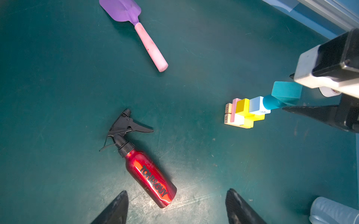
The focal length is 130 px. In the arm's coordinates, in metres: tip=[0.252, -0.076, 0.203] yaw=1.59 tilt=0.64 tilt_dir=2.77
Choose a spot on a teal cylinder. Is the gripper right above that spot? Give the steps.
Teal cylinder: at (270, 102)
Spot straight below the gripper: (153, 162)
Error right in the picture ≈ 0.217 m
Error up in the picture ≈ 0.109 m
Picture right, in the arm's axes = (cos(yaw), sin(yaw)) = (cos(1.59), sin(1.59)) = (-0.019, 1.000)
Picture up, in the arm's axes = (-sin(yaw), cos(yaw)) = (-1.000, -0.019)
Move = error right × picture right + error up × picture up = 0.217 × (-0.019, 1.000) + 0.109 × (-1.000, -0.019) = (-0.113, 0.215) m
Goal = tip + move = (0.252, -0.076) + (-0.113, 0.215) = (0.139, 0.139) m
Distance to move = √((-0.113)² + 0.215²) = 0.243 m
Lined up (within 0.02 m)? 0.243 ≥ 0.02, so no
